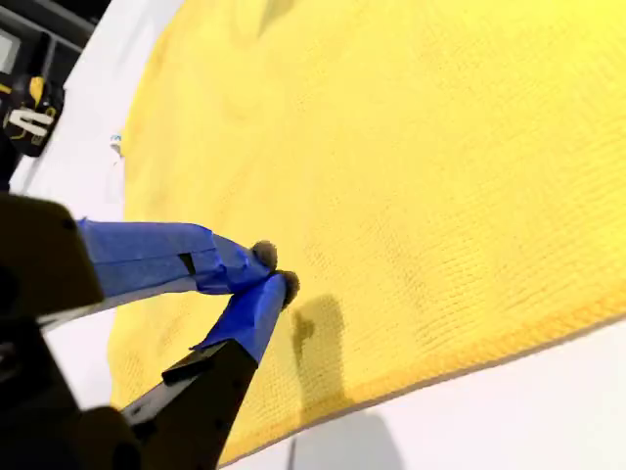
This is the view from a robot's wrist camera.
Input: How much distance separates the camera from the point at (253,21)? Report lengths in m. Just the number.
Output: 0.256
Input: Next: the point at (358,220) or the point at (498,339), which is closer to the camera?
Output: point at (498,339)
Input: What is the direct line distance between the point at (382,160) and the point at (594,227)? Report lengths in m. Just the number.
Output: 0.072
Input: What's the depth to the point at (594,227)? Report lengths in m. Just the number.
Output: 0.107
